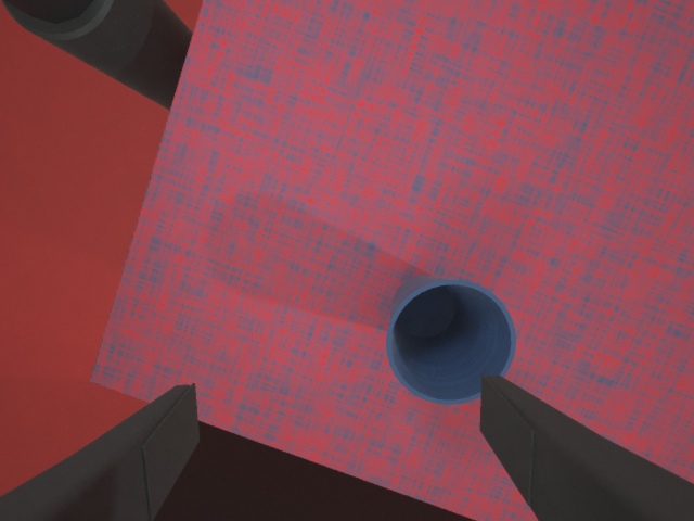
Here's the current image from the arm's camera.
Please give distance of the cup seen at (x=448, y=338) from pixel (x=568, y=317).
(A) 221 mm
(B) 152 mm
(C) 104 mm
C
Check whether the distance from the camera to the cup seen at (x=448, y=338) is below 160 mm.
(A) No
(B) Yes
A
Find out if pixel (x=315, y=207) is farther than 100 mm from the camera
(A) Yes
(B) No
A
How far back is pixel (x=240, y=452) relative to pixel (x=568, y=317), as seen by the camera?
(A) 343 mm
(B) 496 mm
(C) 238 mm
(D) 717 mm
B
distance camera pixel (x=33, y=212)
(A) 976 mm
(B) 1693 mm
A
